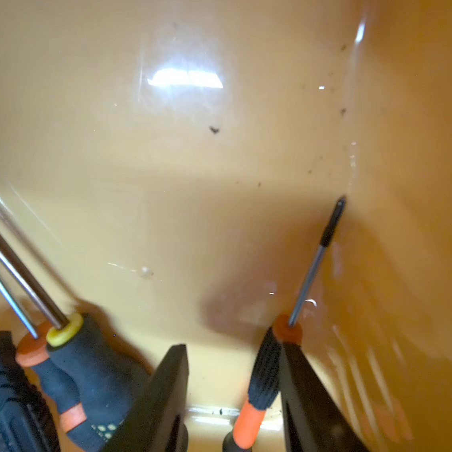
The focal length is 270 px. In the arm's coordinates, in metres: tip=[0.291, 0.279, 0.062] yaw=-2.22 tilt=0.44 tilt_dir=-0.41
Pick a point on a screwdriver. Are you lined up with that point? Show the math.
Screwdriver: pixel (21, 424)
Where the gripper would land: (240, 333)
Offset right in the picture ≈ -0.096 m
Offset up in the picture ≈ -0.040 m
Picture right, in the arm's axes = (cos(yaw), sin(yaw)) = (cos(-2.22), sin(-2.22)) = (-0.605, -0.797)
Picture up, in the arm's axes = (-sin(yaw), cos(yaw)) = (0.797, -0.605)
Move = offset right × picture right + offset up × picture up = -0.096 × (-0.605, -0.797) + (-0.040) × (0.797, -0.605) = (0.026, 0.101) m
Goal = tip + move = (0.291, 0.279) + (0.026, 0.101) = (0.317, 0.380) m
Distance to move = √(0.026² + 0.101²) = 0.104 m
Lined up (within 0.02 m)? 0.104 ≥ 0.02, so no
